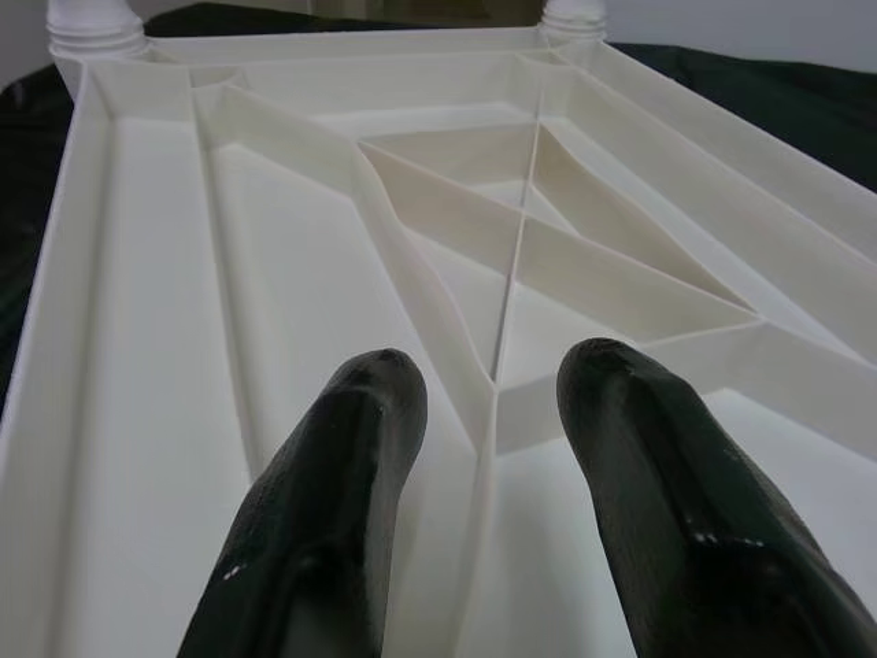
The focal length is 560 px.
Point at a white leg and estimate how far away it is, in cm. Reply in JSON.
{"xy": [585, 26], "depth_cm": 35.8}
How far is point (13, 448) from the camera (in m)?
0.111
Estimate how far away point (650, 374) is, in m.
0.080
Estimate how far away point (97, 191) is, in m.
0.216
